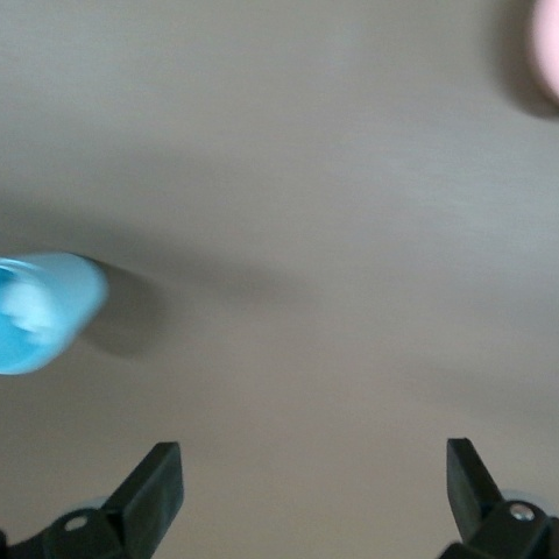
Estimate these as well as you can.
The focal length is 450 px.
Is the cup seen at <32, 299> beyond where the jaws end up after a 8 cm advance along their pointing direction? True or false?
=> True
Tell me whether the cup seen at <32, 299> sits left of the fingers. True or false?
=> True
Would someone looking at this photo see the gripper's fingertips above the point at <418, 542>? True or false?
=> True
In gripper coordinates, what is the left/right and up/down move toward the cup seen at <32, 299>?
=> Left 22.9 cm and up 2.4 cm
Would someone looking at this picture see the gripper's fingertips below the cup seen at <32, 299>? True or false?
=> True
